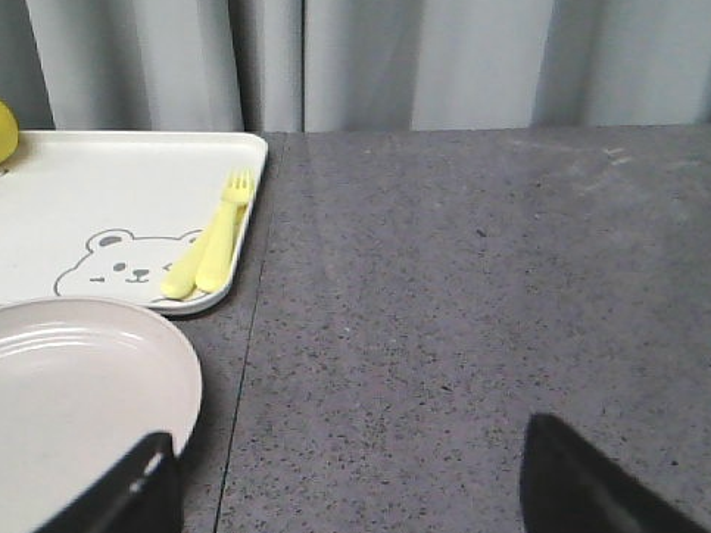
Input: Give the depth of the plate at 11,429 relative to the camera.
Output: About 409 mm.
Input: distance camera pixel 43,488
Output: It's 375 mm away.
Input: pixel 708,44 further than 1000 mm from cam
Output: No.
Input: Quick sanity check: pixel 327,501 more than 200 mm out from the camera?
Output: Yes.
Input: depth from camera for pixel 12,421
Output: 413 mm from the camera.
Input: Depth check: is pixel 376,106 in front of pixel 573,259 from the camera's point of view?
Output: No.
